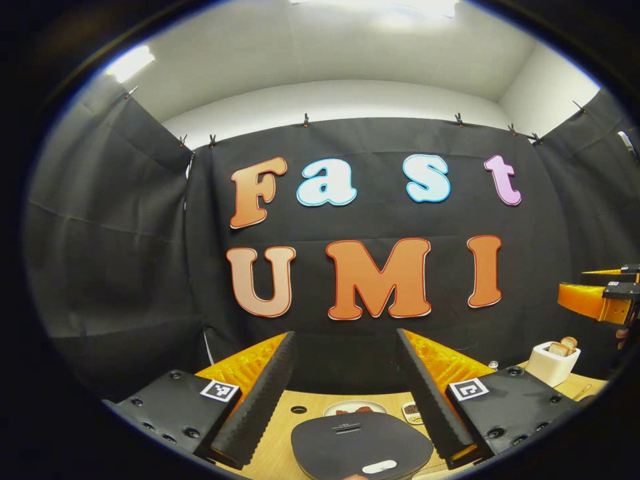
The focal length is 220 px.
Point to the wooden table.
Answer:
(277, 442)

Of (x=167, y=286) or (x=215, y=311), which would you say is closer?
(x=167, y=286)

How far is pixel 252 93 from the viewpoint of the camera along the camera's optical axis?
1.407m

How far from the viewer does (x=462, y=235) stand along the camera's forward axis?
0.630m

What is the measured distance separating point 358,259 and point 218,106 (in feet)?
6.091

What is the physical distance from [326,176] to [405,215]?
0.350 meters

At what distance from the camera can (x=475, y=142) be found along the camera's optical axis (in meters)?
0.690

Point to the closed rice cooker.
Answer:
(360, 446)

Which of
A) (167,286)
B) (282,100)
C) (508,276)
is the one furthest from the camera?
(282,100)

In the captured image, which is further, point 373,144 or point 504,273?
point 373,144

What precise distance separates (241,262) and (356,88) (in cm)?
166.3

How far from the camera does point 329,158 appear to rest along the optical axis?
2.726ft

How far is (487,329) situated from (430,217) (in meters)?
0.525

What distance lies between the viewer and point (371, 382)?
0.593 metres

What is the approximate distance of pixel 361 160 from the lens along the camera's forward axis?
0.791m

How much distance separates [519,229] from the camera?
56.6 centimetres

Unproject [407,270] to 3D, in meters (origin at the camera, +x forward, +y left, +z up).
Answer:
(0.652, -0.284, -0.115)

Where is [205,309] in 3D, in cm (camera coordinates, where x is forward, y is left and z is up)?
(84.8, 54.3, -35.7)

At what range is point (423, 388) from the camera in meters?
0.070
